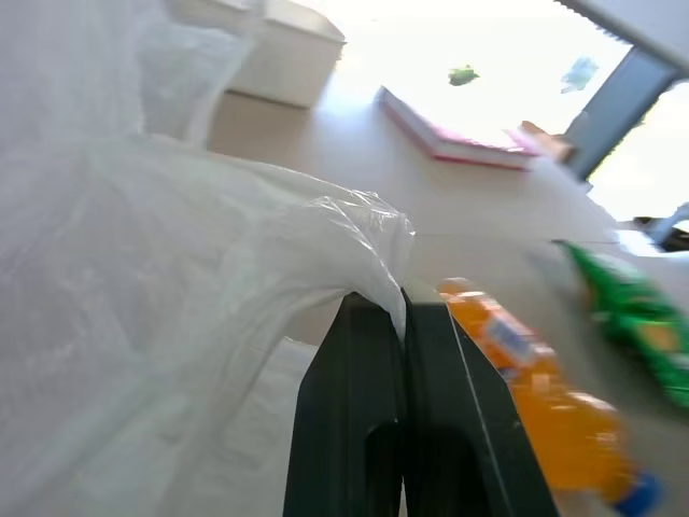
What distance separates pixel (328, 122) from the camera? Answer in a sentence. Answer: Along the camera's viewing axis, pixel (328, 122) is 20in out.
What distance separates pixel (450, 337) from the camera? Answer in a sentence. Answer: Along the camera's viewing axis, pixel (450, 337) is 3in out.
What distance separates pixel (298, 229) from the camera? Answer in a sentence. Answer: Along the camera's viewing axis, pixel (298, 229) is 4in out.
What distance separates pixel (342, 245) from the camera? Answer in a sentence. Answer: Along the camera's viewing axis, pixel (342, 245) is 3in out.
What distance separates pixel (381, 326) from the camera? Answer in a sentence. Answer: Along the camera's viewing axis, pixel (381, 326) is 3in out.
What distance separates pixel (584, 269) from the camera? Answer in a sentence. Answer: Along the camera's viewing axis, pixel (584, 269) is 16in out.
